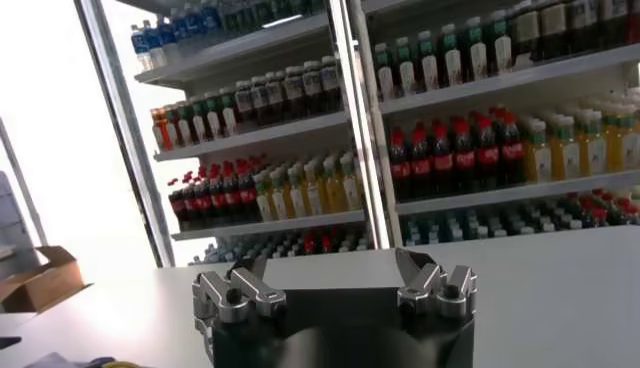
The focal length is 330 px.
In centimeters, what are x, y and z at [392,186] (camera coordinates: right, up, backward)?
(24.7, 0.6, -119.3)

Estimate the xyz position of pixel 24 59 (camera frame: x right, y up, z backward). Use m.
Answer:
(-2.094, 0.899, -2.305)

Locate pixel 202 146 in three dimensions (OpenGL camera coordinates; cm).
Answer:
(-50.6, 17.4, -137.9)

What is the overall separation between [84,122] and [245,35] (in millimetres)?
1745

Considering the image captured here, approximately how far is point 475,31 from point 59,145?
110.34 inches

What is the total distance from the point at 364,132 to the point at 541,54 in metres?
0.60

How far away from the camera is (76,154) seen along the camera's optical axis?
7.879 ft

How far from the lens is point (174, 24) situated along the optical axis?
1354 millimetres

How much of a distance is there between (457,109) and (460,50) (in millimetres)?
318

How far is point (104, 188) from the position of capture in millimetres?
2415

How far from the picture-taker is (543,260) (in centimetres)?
50.9

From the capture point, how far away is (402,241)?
4.353 ft

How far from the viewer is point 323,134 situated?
1.52 m

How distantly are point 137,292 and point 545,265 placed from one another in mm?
799

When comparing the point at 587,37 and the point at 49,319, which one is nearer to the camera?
the point at 49,319

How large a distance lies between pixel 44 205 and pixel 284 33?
8.644 feet

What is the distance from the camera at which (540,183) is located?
105.2 cm

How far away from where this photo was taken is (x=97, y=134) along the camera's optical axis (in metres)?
2.30

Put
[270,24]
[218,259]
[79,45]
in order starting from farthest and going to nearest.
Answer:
[79,45]
[218,259]
[270,24]

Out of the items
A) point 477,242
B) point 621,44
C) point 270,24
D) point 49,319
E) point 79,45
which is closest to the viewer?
point 477,242

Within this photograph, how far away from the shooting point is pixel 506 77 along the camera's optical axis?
3.334ft

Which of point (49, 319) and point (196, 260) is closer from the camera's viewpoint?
point (49, 319)

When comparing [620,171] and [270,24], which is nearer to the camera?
[620,171]
